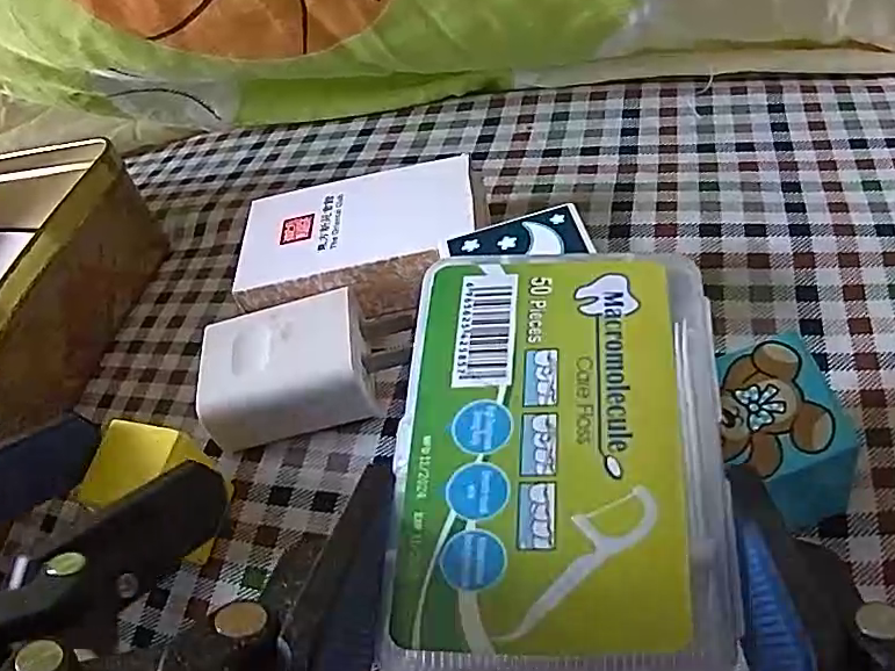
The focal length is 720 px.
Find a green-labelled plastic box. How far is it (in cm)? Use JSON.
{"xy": [562, 516], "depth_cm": 10.0}
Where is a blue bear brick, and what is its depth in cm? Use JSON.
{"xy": [788, 427], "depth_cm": 13.2}
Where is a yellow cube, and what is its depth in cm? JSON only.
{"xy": [130, 453], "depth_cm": 15.2}
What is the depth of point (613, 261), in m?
0.128
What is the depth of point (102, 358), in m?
0.220
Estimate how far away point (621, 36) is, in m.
0.247
